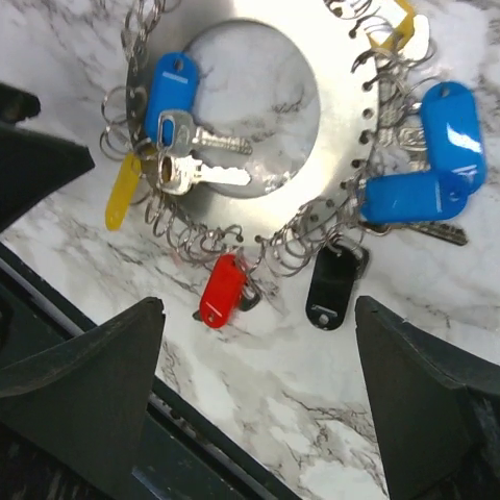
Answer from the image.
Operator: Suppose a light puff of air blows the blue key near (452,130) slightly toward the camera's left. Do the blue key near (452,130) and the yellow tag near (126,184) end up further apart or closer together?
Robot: closer together
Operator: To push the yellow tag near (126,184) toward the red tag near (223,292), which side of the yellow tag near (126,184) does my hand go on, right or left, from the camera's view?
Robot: left
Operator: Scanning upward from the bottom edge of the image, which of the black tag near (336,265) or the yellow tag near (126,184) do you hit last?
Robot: the yellow tag
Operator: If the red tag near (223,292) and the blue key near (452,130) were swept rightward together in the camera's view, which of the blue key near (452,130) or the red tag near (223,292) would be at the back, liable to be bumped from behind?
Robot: the red tag
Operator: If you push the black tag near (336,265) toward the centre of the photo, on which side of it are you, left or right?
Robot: right
